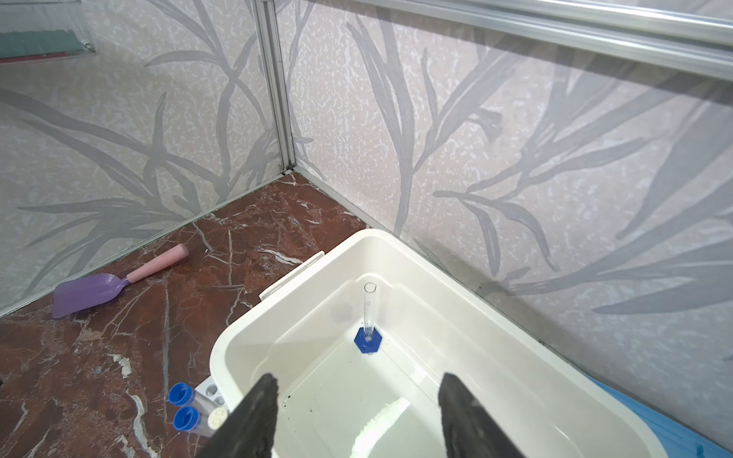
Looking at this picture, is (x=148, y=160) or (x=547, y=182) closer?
(x=547, y=182)

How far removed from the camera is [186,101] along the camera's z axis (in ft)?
1.802

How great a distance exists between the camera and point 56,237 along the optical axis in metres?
0.496

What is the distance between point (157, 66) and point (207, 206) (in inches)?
11.97

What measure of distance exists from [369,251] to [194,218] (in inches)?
21.15

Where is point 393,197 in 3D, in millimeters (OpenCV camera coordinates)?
(55, -62, 579)

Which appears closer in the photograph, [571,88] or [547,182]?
[571,88]

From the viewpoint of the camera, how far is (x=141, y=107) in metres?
0.501

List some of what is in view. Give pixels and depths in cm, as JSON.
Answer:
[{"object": "blue-based cylinder", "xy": [368, 322], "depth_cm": 41.3}, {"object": "white bin", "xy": [439, 305], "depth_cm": 33.3}]

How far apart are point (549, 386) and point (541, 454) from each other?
9.3 cm

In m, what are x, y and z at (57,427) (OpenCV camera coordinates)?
(-0.401, 0.242, 0.334)

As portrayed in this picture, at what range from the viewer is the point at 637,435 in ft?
0.734

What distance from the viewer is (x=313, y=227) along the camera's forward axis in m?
0.598

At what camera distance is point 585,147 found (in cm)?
32.2

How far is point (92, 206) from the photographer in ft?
1.688

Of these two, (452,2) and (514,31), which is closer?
(514,31)

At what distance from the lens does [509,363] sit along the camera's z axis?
0.954 feet

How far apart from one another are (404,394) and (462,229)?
0.271 m
